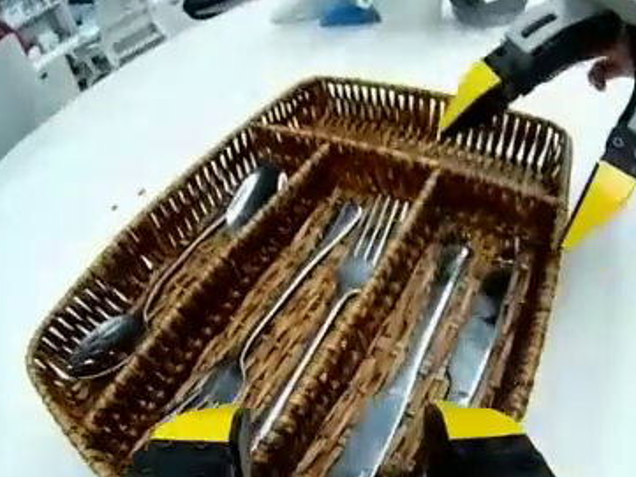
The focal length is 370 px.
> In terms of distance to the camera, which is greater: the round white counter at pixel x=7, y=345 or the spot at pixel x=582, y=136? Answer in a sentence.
Depth comparison of the round white counter at pixel x=7, y=345 and the spot at pixel x=582, y=136: the farther is the spot at pixel x=582, y=136.
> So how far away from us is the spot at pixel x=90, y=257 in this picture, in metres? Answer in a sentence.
The distance between the lens and the spot at pixel x=90, y=257 is 0.296 m.
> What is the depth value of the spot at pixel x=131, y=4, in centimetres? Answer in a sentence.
The camera sees the spot at pixel x=131, y=4 at a depth of 170.7 cm.
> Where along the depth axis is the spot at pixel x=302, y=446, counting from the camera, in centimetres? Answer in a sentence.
The depth of the spot at pixel x=302, y=446 is 16.0 cm.
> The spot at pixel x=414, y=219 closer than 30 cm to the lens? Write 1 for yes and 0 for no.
1
